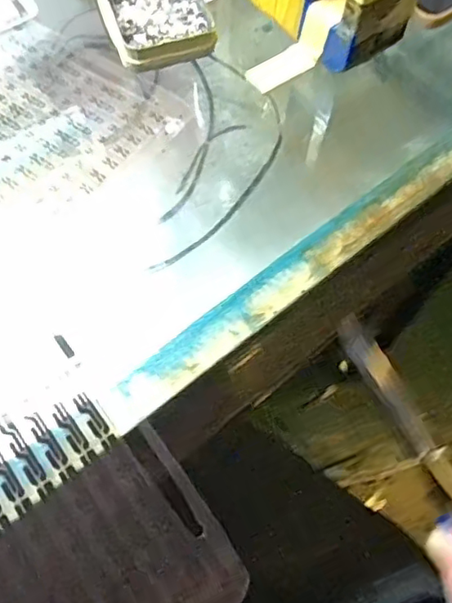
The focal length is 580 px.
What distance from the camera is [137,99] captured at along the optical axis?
329 mm

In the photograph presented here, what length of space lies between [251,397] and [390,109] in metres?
0.339

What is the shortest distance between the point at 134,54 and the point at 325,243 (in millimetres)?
159

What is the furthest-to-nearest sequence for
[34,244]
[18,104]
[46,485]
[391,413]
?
[391,413], [18,104], [34,244], [46,485]

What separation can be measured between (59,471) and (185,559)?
0.203ft

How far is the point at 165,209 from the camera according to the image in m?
0.480

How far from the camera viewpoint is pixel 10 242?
0.928 feet

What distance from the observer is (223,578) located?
0.237 m

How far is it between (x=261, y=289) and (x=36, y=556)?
0.151 m

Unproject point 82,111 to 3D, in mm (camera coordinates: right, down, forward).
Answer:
(-83, -110, 323)

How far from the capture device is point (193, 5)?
0.355 metres

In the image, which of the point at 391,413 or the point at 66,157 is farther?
the point at 391,413

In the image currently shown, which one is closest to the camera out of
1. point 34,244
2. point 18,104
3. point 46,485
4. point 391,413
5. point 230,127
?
point 46,485

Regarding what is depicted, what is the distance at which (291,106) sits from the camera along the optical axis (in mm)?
532

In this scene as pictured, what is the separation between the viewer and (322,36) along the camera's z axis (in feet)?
1.093

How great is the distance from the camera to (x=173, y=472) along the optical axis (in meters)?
0.246

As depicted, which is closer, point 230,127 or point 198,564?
point 198,564

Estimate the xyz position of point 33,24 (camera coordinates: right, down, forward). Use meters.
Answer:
(-0.123, -0.177, 0.351)

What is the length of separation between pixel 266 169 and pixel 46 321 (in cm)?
30.0

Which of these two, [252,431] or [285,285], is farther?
[252,431]

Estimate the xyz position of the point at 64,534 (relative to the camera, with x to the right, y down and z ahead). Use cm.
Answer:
(-6.4, 9.2, 23.1)

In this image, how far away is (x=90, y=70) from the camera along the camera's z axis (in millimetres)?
336
